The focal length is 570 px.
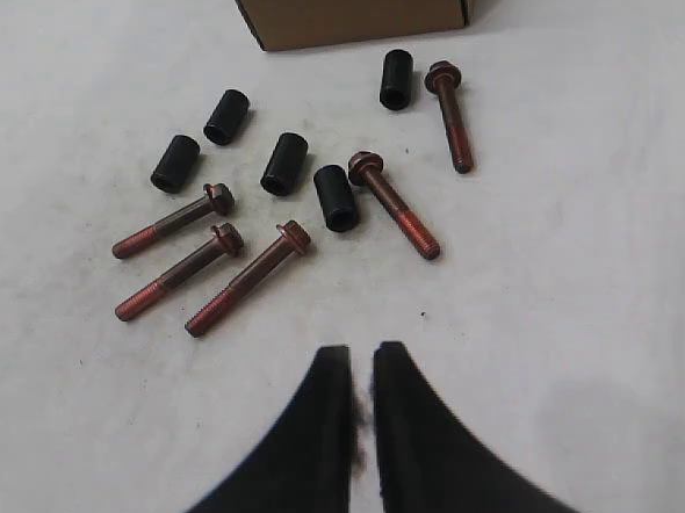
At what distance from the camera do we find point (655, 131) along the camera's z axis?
245 mm

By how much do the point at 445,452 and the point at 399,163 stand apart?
0.211 m

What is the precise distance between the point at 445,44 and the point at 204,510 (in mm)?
302

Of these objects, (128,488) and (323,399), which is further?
(128,488)

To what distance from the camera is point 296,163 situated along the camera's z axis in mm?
290

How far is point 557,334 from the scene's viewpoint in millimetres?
210

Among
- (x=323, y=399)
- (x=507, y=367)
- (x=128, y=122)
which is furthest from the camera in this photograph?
(x=128, y=122)

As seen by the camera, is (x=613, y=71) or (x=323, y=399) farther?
(x=613, y=71)

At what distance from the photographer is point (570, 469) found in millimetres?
185

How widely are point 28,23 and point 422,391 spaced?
1.702ft

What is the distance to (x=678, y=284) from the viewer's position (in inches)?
8.08

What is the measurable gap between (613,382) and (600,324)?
0.072 feet

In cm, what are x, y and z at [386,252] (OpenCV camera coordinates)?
(1.9, -0.2, 25.4)

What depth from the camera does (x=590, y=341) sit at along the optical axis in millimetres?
205

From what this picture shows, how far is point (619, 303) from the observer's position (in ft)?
0.685

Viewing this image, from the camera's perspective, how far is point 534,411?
19.8 centimetres

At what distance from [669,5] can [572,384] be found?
8.37 inches

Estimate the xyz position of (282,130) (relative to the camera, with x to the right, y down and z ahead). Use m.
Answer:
(-0.034, -0.071, 0.320)

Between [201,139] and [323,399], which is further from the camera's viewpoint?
[201,139]

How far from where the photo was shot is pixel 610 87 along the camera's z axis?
0.267 m

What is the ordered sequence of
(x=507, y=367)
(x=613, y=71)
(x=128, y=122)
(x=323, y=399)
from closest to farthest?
(x=323, y=399) < (x=507, y=367) < (x=613, y=71) < (x=128, y=122)

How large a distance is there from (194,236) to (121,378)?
77 millimetres

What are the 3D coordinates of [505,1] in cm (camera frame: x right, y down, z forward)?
(9.6, -14.9, 32.8)
